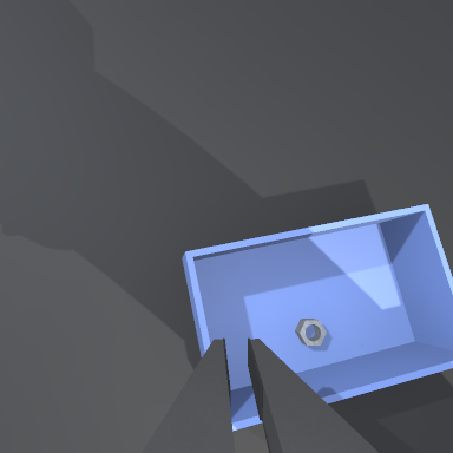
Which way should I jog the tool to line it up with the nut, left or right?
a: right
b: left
a
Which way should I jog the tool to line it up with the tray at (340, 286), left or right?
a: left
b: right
b
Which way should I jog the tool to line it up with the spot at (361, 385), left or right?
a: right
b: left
a
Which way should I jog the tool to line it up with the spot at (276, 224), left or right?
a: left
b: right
b
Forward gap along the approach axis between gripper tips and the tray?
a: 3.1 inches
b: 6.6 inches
a
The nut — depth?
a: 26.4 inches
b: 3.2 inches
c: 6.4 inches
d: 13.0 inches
c
